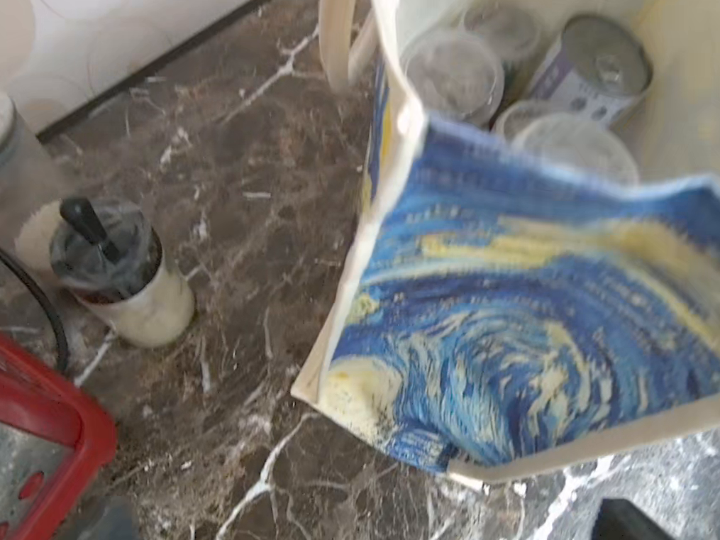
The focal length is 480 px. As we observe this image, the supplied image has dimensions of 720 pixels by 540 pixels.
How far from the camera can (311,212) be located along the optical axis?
0.45 metres

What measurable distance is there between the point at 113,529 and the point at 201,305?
32.9 centimetres

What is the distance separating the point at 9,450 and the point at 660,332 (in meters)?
0.32

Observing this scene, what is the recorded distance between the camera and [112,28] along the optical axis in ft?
1.63

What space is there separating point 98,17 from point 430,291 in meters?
0.47

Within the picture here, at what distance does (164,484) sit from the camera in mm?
348

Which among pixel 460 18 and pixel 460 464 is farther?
pixel 460 18

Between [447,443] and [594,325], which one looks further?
[447,443]

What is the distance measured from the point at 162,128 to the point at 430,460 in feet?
1.27

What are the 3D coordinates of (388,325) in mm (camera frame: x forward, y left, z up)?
(247, -15, -26)

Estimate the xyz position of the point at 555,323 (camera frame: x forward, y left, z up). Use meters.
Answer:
(0.204, -0.084, -0.021)

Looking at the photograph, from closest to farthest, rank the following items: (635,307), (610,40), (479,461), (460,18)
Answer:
1. (635,307)
2. (479,461)
3. (610,40)
4. (460,18)

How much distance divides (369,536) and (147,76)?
48.4cm

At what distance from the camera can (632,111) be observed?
371 mm

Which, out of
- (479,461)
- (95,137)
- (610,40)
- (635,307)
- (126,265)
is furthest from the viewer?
(95,137)

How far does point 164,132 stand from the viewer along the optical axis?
479mm

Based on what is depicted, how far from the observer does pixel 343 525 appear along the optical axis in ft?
1.12

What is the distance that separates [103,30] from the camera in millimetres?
492

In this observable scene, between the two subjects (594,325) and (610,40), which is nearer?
(594,325)

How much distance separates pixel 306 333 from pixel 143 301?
0.424ft

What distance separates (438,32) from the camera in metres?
0.36

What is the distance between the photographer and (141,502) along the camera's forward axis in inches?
13.48

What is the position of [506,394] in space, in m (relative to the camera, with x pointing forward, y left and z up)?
(0.262, -0.080, -0.063)
